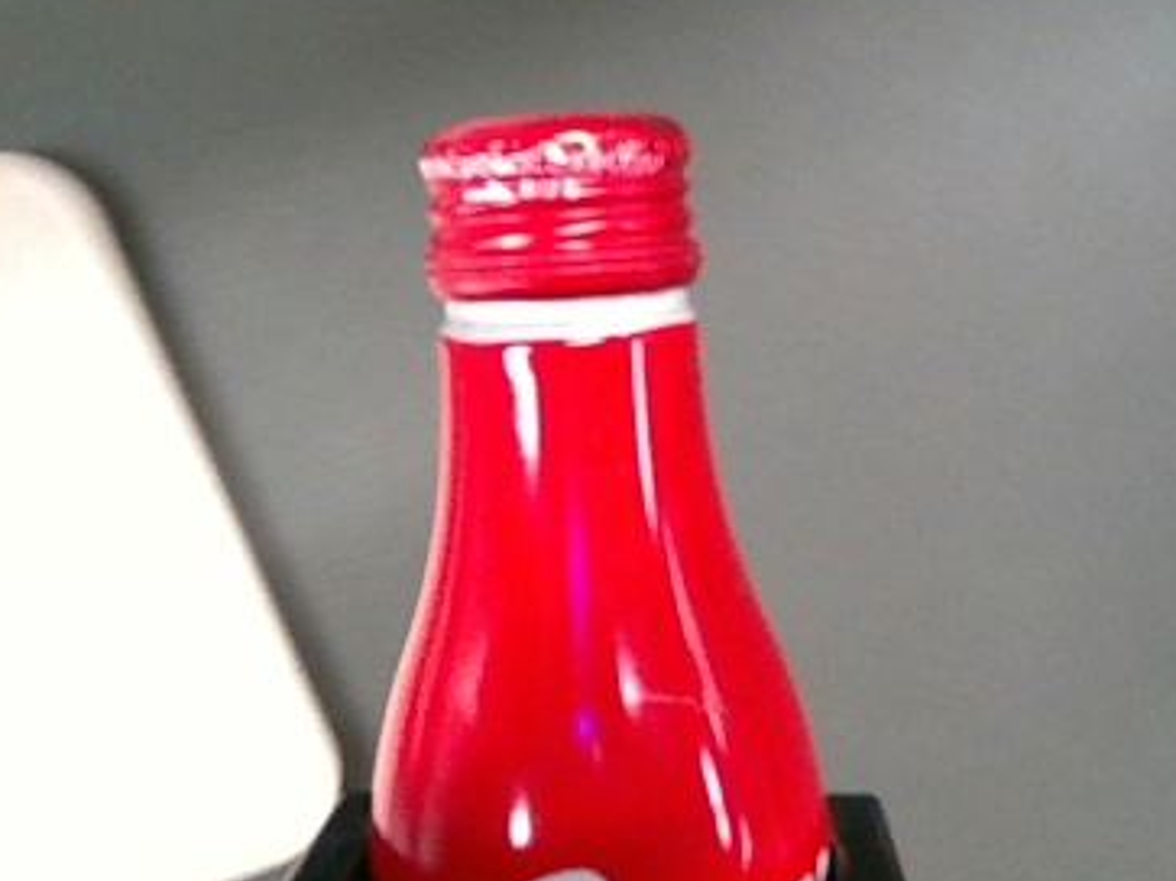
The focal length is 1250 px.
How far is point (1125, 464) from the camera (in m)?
0.450
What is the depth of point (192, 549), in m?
0.444
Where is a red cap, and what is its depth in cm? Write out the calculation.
Pixel: (545, 205)
Edge pixels: (428, 213), (683, 198)
Apparent span = sqrt((683 - 428)^2 + (213 - 198)^2) = 255 px
Real span ≈ 2.4 cm
Depth = focal length * real span / apparent span = 1250 * 2.4 / 255 = 11.8 cm
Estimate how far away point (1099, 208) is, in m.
0.436
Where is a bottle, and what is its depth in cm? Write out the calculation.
Pixel: (597, 795)
Edge pixels: (403, 657), (782, 657)
Apparent span = 782 - 403 = 379 px
Real span ≈ 3.7 cm
Depth = focal length * real span / apparent span = 1250 * 3.7 / 379 = 12.2 cm
